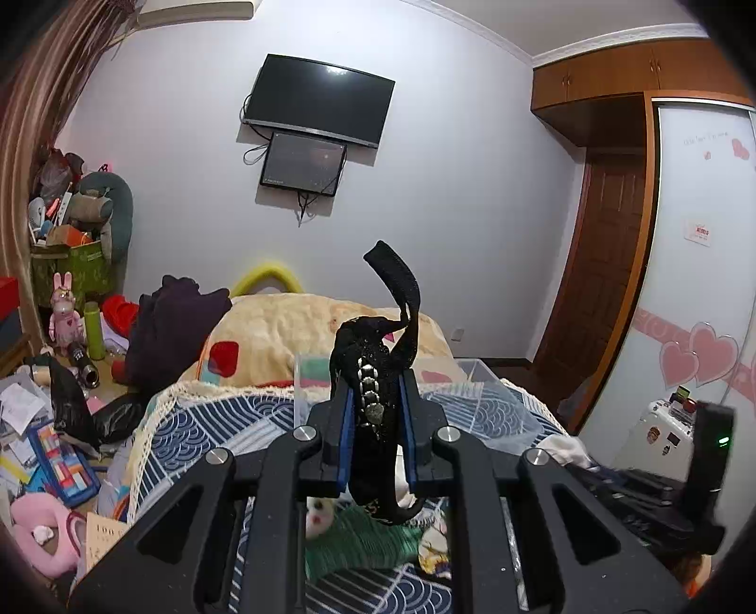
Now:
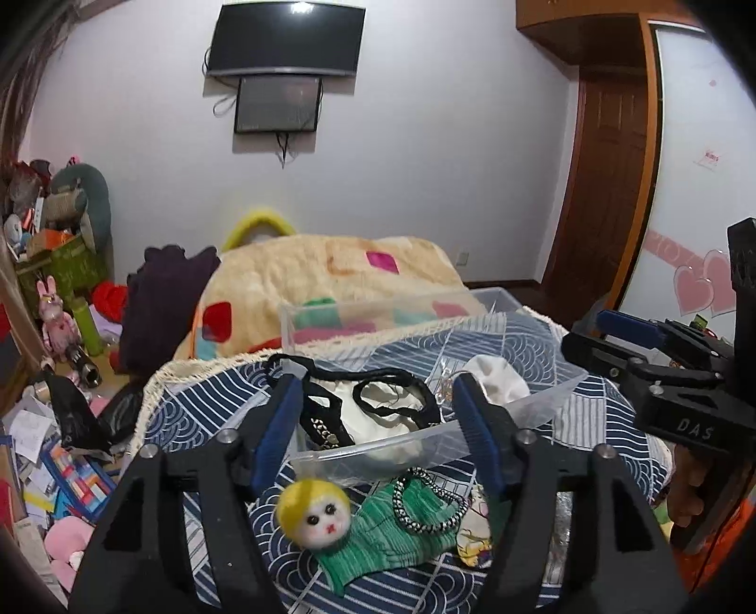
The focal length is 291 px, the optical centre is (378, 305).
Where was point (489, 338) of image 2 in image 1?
[466, 402]
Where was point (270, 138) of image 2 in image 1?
[292, 195]
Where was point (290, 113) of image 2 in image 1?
[313, 174]
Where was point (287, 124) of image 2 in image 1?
[309, 185]
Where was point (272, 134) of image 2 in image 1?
[294, 192]
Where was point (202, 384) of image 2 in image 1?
[214, 404]
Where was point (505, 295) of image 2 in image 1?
[483, 366]
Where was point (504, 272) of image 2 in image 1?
[497, 350]
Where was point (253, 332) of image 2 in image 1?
[256, 373]
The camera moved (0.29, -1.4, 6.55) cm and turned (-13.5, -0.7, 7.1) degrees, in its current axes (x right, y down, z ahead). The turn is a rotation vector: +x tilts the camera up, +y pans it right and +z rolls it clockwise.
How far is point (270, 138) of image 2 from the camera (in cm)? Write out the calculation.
Same point in image 1: (292, 195)
Lens distortion: too large to triangulate
Estimated depth: about 118.3 cm
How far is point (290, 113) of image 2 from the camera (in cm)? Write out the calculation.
Same point in image 1: (313, 174)
Lens distortion: too large to triangulate
Estimated depth: about 109.0 cm
